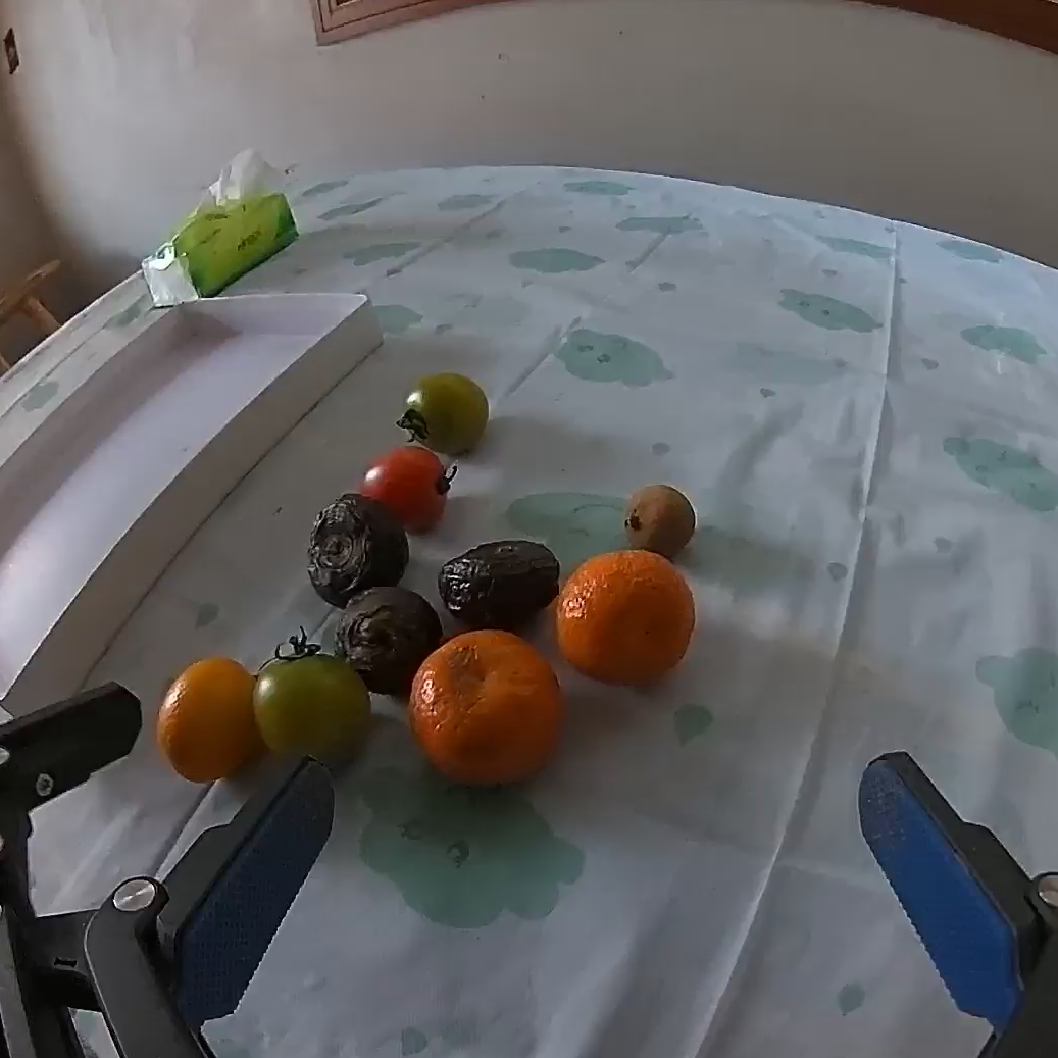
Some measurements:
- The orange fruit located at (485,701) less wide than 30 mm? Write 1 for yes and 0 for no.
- 0
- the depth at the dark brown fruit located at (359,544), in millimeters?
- It's 202 mm away.
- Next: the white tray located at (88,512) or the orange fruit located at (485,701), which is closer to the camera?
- The orange fruit is the nearer one.
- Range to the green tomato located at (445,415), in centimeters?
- Close to 24.4 cm.
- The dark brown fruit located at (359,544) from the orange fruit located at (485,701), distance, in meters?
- My estimate is 0.082 m.
